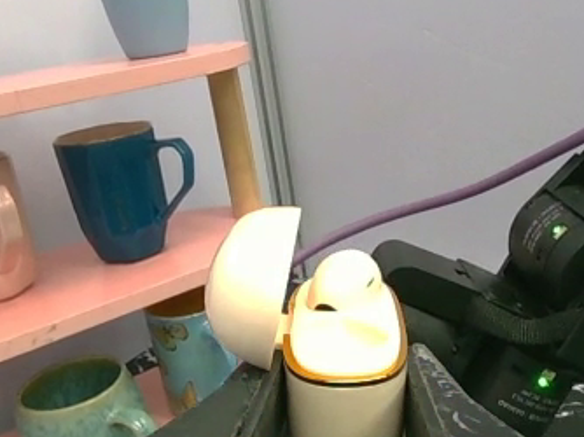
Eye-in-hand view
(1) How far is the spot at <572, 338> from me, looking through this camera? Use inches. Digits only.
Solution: 11.1
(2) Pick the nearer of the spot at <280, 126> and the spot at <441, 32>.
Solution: spot at <441, 32>
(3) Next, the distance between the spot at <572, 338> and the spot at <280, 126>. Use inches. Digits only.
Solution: 30.2
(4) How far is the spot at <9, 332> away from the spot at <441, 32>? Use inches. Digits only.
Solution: 23.1
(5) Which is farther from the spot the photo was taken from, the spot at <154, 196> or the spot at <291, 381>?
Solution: spot at <154, 196>
